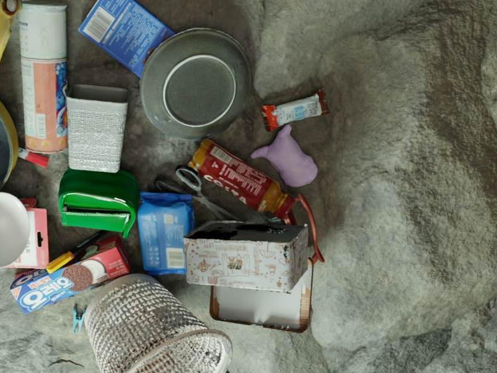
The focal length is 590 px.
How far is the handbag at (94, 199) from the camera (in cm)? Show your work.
Opposite edges: (58, 203), (138, 203)
Real span parallel to the image plane: about 13.1 cm
Span in pixels = 138 - 58 = 80 px
Distance = focal length * real span / span in pixels = 590 * 13.1 / 80 = 96.6 cm
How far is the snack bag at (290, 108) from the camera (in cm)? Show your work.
Opposite edges: (263, 119), (326, 101)
Real span parallel to the image plane: about 10.4 cm
Span in pixels = sqrt((326 - 263)^2 + (119 - 101)^2) = 66 px
Distance = focal length * real span / span in pixels = 590 * 10.4 / 66 = 93.0 cm
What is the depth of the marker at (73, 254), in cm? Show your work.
Opposite edges: (46, 270), (107, 232)
Real span parallel to the image plane: about 12.3 cm
Span in pixels = sqrt((107 - 46)^2 + (270 - 232)^2) = 72 px
Distance = focal length * real span / span in pixels = 590 * 12.3 / 72 = 100.8 cm
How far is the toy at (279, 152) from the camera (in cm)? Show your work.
Opposite edges: (277, 132), (315, 178)
Real span parallel to the image plane: about 9.7 cm
Span in pixels = sqrt((315 - 277)^2 + (178 - 132)^2) = 60 px
Distance = focal length * real span / span in pixels = 590 * 9.7 / 60 = 95.4 cm
